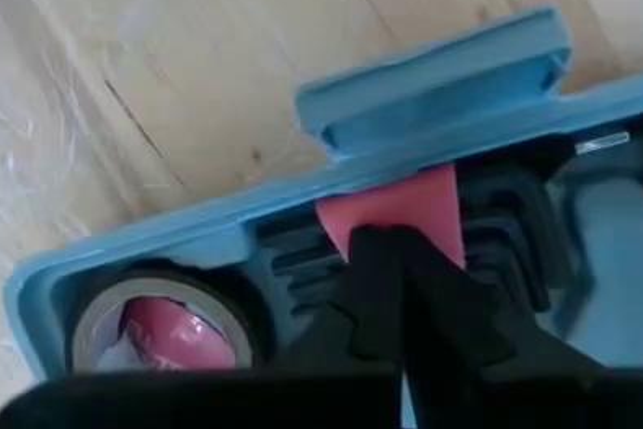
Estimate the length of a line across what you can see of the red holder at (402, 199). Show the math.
Actual size ≈ 2.6 cm
Edges: (326, 229), (459, 215)
Size in the image = √((459 − 326)² + (229 − 215)²) = 134 px
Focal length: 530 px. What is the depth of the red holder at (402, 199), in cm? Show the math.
Depth = focal length × actual size ÷ size in the image = 530 × 2.6 ÷ 134 = 10.3 cm
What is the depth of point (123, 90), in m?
0.11
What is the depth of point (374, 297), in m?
0.08
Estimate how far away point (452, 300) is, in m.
0.08
